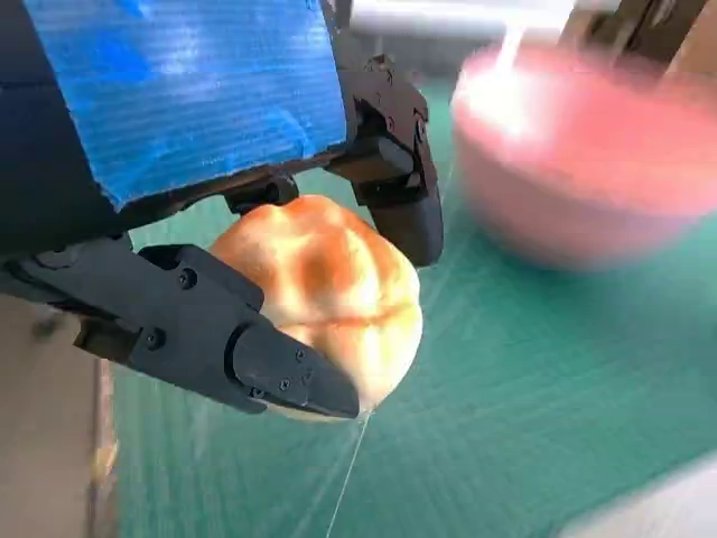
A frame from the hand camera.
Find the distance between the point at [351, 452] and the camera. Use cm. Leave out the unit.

21.1

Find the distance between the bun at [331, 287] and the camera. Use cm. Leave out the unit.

12.1

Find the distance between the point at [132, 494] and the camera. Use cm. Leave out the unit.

18.7

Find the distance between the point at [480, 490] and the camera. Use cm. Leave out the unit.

20.4

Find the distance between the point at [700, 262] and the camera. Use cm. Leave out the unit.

34.3

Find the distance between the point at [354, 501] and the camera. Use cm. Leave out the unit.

19.5

